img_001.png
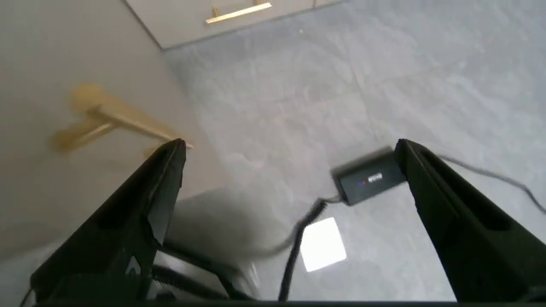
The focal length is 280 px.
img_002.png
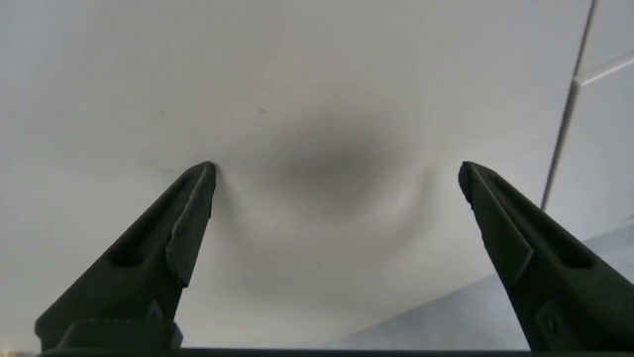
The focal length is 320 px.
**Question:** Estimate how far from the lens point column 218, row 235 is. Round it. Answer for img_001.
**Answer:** approx. 84 centimeters

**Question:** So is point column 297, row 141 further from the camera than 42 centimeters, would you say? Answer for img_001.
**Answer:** yes

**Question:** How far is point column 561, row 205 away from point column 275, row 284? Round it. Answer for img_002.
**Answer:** approx. 24 centimeters

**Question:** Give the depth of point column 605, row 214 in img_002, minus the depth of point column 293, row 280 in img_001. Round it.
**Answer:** -55 centimeters

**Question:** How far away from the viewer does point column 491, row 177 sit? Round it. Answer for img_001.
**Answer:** approx. 92 centimeters

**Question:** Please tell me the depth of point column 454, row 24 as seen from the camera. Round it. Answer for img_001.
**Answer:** approx. 93 centimeters

